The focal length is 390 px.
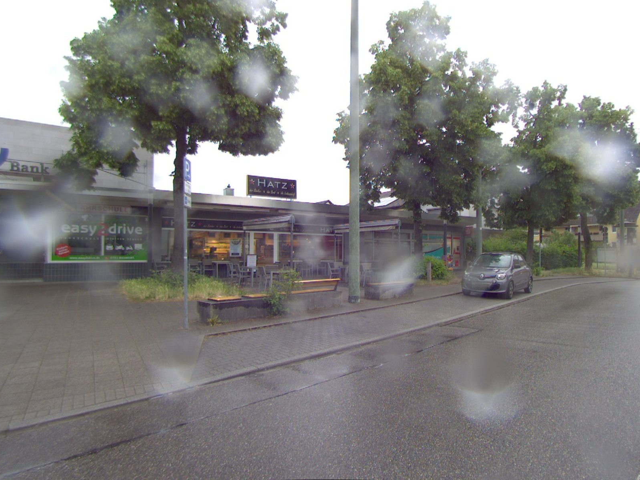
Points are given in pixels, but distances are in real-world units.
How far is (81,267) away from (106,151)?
8.30 metres

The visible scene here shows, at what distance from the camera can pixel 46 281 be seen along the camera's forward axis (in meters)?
15.5

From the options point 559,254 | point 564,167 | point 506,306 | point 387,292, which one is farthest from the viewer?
point 559,254

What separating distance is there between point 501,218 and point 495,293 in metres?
12.2

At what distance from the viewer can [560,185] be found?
22.2m

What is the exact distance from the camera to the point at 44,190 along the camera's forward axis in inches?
628

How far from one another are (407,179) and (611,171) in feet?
54.2

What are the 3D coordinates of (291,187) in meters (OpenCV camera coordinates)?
(-1.51, -2.71, 21.37)

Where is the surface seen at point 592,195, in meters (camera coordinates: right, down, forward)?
(18.28, -2.89, 25.99)

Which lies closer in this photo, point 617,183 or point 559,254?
point 617,183

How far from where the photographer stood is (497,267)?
13325 mm

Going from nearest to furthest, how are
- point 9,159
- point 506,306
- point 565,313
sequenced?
point 565,313, point 506,306, point 9,159

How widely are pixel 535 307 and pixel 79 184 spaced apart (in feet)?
48.0

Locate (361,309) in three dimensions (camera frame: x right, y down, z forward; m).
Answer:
(1.06, 1.71, 10.02)

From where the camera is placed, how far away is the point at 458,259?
97.8ft

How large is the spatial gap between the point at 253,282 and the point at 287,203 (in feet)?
18.5

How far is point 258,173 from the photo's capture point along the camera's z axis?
20.4 meters

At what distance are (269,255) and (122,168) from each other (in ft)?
39.2

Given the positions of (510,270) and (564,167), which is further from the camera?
(564,167)

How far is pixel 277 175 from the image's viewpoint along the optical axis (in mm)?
20836

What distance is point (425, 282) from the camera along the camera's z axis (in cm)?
1670

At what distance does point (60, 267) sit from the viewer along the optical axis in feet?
55.5

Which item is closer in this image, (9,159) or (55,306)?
(55,306)
